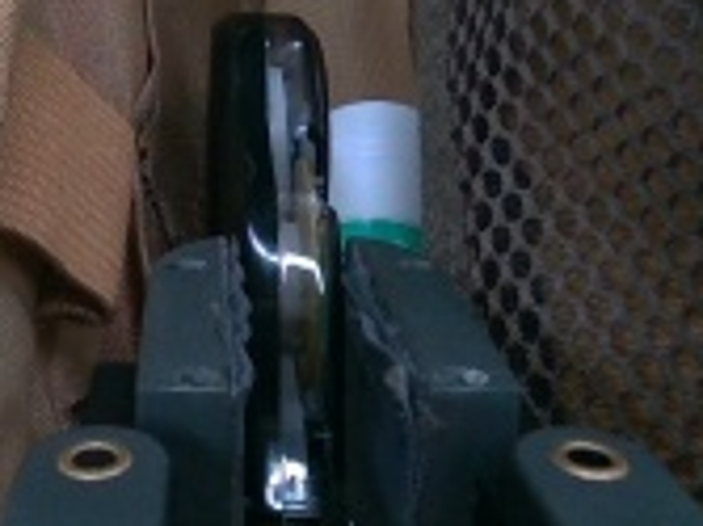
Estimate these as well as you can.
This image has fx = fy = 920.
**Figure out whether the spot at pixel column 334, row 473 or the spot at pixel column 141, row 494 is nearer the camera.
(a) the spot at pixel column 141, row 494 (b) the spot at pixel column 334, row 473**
a

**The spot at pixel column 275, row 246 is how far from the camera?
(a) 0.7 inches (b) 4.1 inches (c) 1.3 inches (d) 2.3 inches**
b

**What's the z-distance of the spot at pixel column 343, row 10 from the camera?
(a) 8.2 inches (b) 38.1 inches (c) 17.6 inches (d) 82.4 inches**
a

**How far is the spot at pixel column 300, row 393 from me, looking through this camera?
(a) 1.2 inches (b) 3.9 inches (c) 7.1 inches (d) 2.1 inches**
b

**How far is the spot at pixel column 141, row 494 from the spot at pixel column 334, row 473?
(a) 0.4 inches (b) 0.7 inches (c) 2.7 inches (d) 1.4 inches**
d

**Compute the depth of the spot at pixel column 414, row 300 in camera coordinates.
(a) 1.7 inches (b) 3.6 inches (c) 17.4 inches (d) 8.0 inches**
b

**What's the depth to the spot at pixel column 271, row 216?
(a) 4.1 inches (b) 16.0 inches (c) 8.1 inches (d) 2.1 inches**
a

